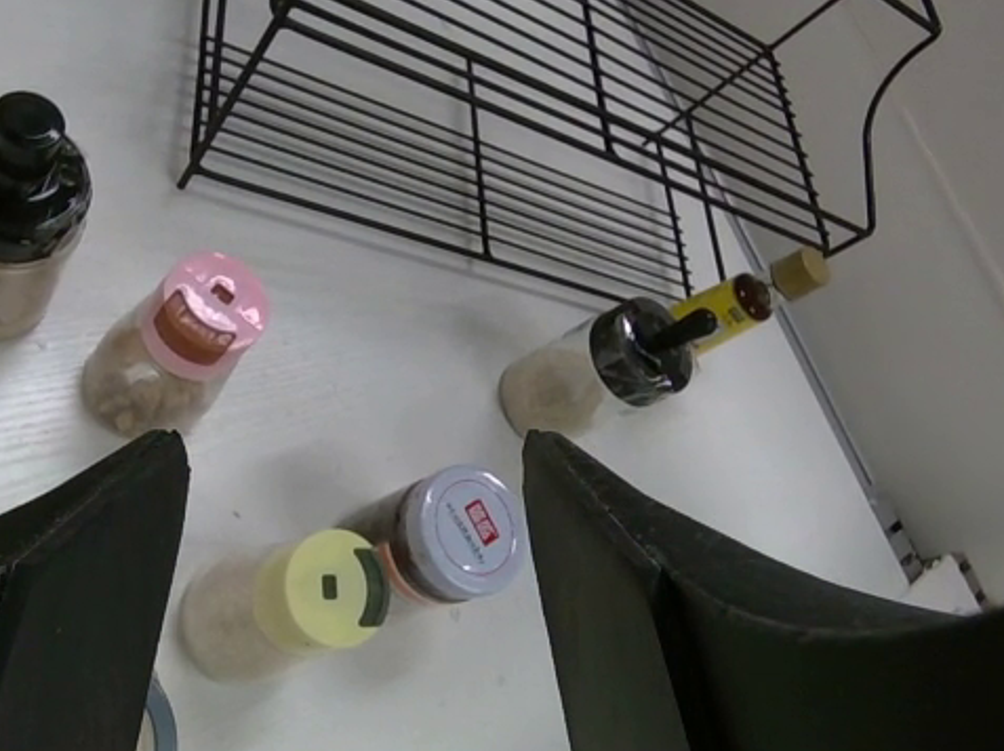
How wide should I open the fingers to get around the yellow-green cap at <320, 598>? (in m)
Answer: 0.053 m
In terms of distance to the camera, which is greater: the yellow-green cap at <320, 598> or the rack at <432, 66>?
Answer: the rack
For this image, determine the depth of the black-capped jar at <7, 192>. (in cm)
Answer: 30.9 cm
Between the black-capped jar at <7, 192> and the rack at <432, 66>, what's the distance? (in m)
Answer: 0.416 m
